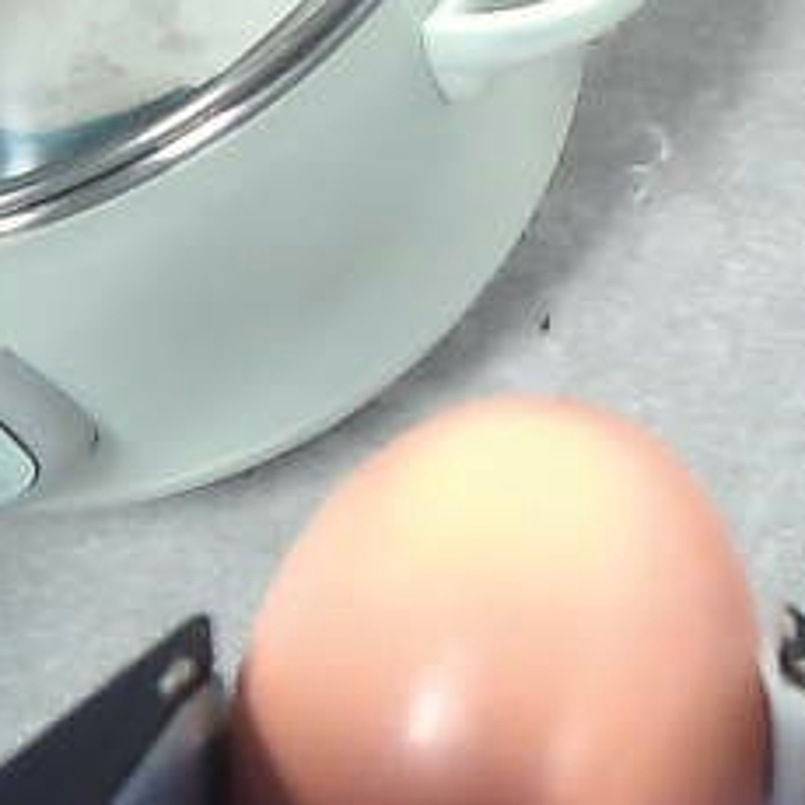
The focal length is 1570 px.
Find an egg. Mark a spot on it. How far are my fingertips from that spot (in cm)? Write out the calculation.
Where the fingertips would meet: at (491, 655), depth ≈ 13.4 cm
Egg: at (502, 750), depth ≈ 10.5 cm
Ahead = object depth − fingertip depth = 10.5 − 13.4 = -2.9 cm
Right of the fingertips ≈ 0.1 cm
Down from the fingertips ≈ 0.1 cm
Straight-line distance = √(ahead² + right² + down²) = √((-2.9)² + 0.1² + 0.1²) = 2.9 cm
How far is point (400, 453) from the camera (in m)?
0.125
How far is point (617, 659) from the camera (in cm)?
10.9
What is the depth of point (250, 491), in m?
0.378
